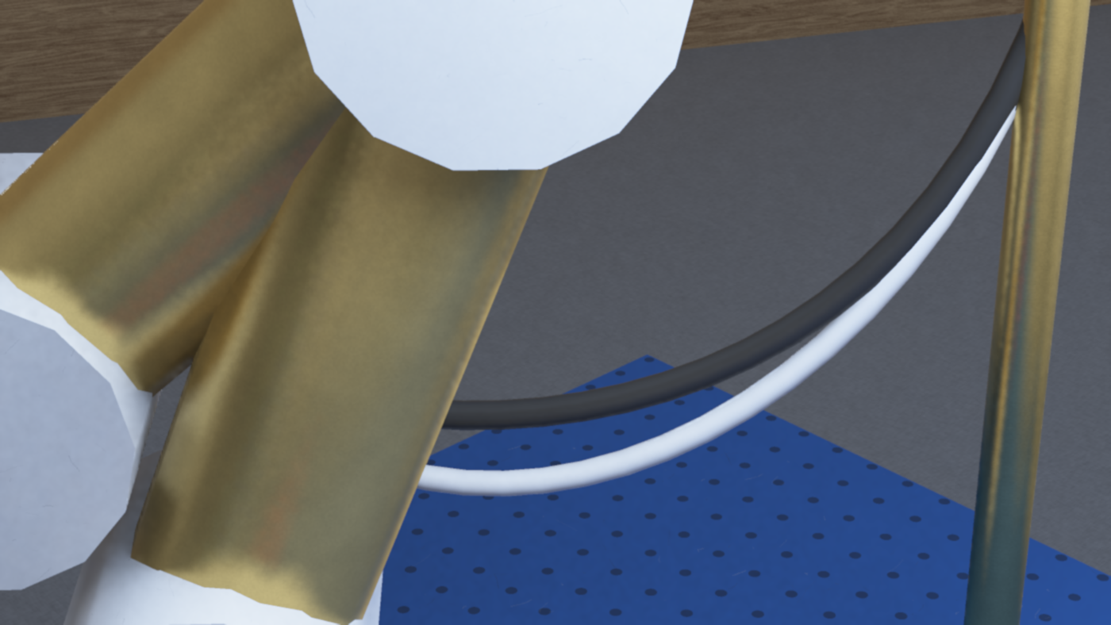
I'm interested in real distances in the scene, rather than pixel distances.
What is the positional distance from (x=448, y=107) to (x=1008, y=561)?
389mm

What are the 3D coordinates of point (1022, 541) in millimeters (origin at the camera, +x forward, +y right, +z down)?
(825, 192, 94)

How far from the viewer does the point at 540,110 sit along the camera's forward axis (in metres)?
0.546

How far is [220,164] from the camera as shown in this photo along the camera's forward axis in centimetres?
58.5

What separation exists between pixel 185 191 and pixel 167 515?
0.374ft

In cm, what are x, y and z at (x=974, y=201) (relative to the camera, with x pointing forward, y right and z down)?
(325.5, 67.9, -18.1)

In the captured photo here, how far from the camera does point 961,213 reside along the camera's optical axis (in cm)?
321.1

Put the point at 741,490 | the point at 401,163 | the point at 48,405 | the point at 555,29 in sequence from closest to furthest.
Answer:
1. the point at 555,29
2. the point at 401,163
3. the point at 48,405
4. the point at 741,490

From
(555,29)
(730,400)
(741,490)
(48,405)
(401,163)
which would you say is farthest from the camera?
(741,490)

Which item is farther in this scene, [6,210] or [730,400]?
[730,400]

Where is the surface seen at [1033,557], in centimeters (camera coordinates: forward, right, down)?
(107.7, 25.7, 13.2)

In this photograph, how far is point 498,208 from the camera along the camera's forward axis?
590 mm

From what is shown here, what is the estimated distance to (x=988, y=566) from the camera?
0.830 meters

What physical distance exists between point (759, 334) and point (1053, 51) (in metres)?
0.165

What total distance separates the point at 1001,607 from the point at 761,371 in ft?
6.291

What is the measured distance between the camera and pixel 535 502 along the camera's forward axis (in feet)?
3.716

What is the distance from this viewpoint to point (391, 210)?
22.72 inches

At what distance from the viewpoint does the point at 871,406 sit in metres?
2.662

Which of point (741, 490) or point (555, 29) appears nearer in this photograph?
point (555, 29)

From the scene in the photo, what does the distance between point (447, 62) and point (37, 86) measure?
321.4 cm

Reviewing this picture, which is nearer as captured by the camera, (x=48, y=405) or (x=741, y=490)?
(x=48, y=405)

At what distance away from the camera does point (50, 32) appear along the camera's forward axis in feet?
11.709

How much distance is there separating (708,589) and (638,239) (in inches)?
82.77
